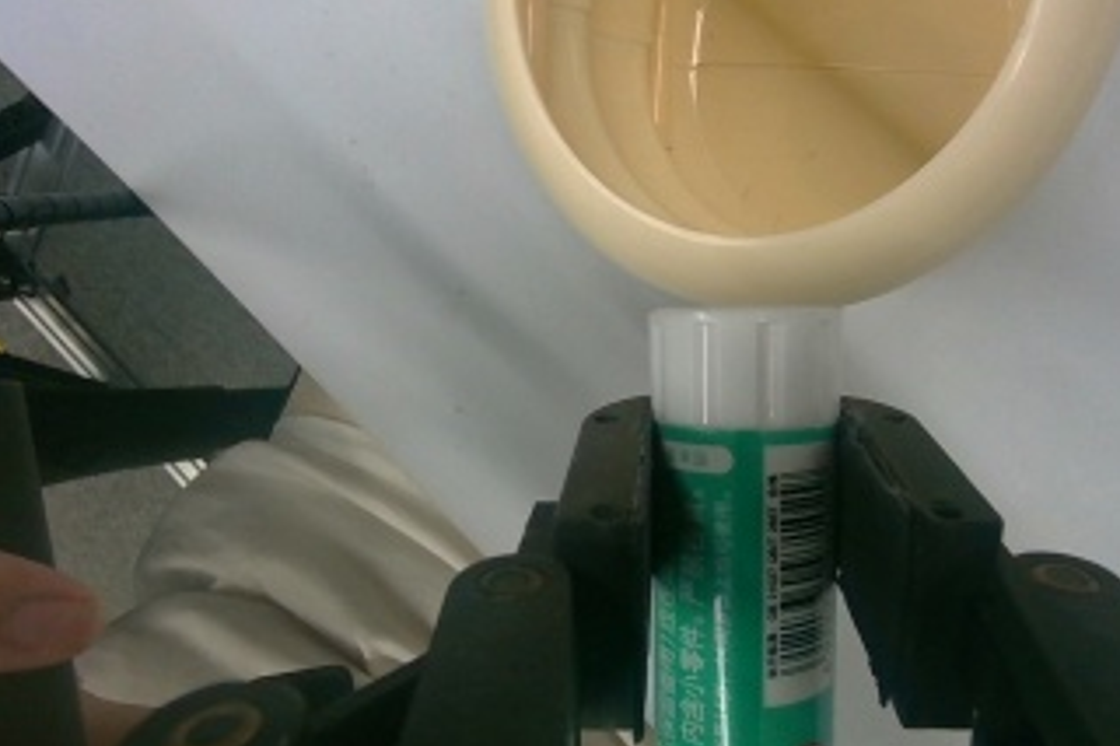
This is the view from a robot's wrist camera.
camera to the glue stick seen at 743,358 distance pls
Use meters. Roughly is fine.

The depth is 0.09 meters.

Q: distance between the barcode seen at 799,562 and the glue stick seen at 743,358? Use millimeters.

Around 25 millimeters.

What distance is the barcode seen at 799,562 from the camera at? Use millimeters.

It's 89 millimeters away.

